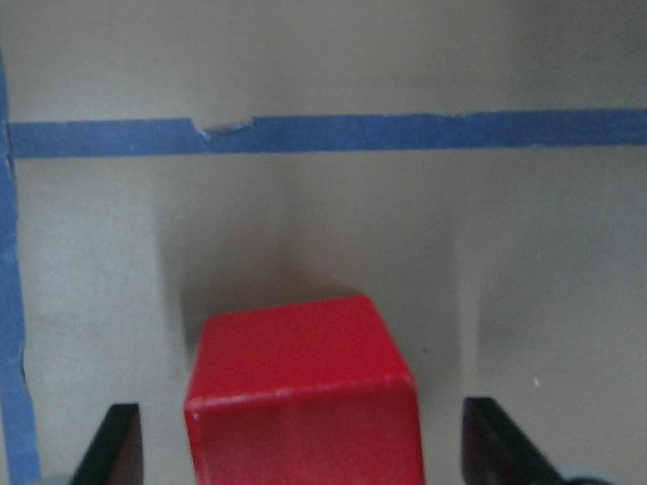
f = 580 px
> How far are the gripper fingertips from the red block at (x=300, y=402)?
47 mm
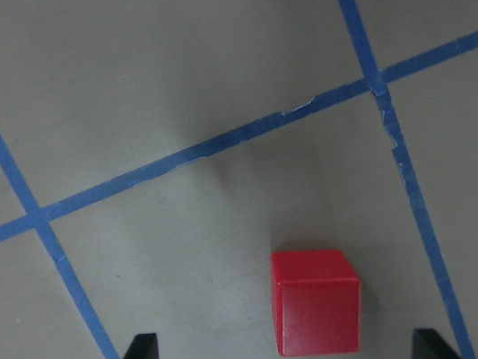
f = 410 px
> How far are the gripper fingertips from the red block at (x=316, y=284)?
56 mm
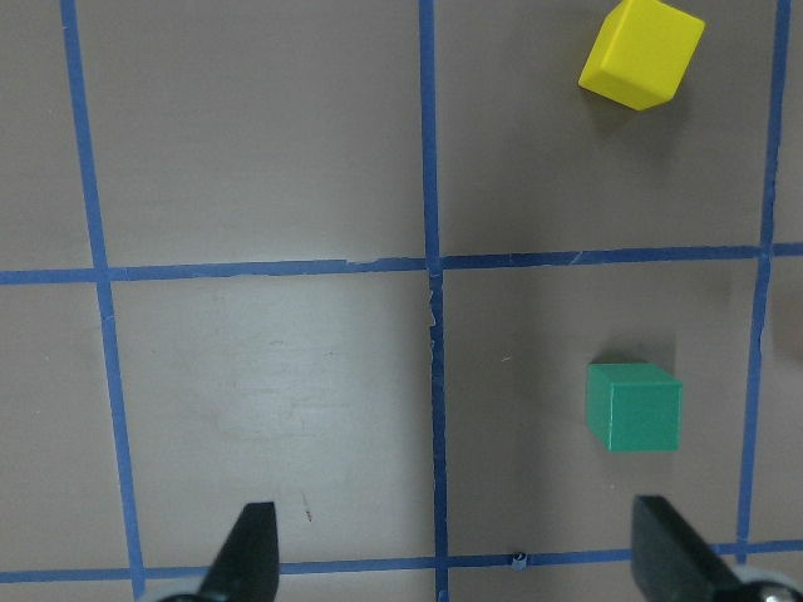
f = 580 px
> How far are the gripper fingertips from the green block at (x=634, y=400)?
272 mm
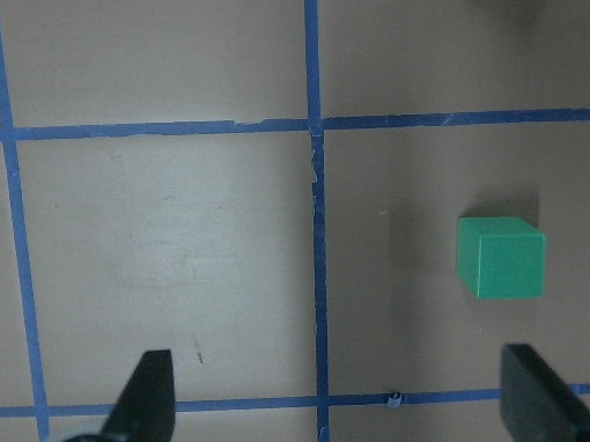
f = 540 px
> How far are the gripper fingertips from the green block at (x=500, y=250)?
270 mm
